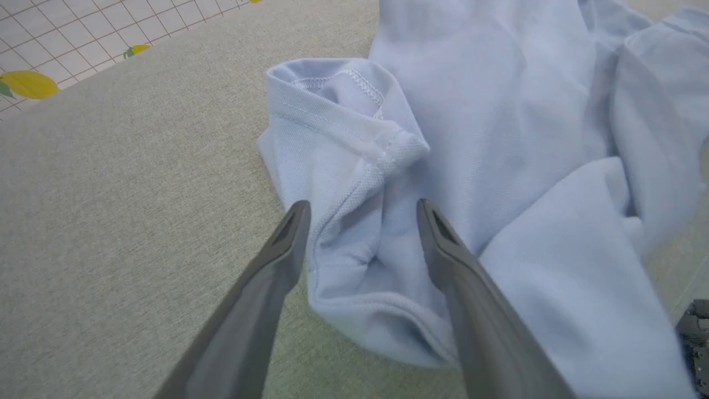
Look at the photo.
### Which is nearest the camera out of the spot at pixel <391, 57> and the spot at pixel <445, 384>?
The spot at pixel <445, 384>

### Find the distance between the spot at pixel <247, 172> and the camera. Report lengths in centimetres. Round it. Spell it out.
Seventeen centimetres

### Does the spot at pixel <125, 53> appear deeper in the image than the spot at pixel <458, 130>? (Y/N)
Y

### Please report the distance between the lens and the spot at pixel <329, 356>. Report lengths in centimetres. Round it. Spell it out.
Thirteen centimetres

